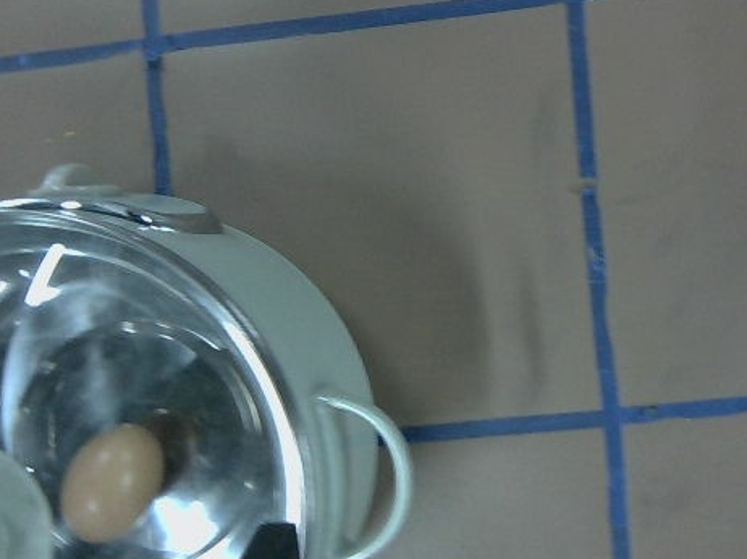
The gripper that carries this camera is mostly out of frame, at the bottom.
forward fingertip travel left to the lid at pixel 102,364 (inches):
9.1
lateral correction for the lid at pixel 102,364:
left
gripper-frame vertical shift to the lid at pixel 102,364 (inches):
down 0.8
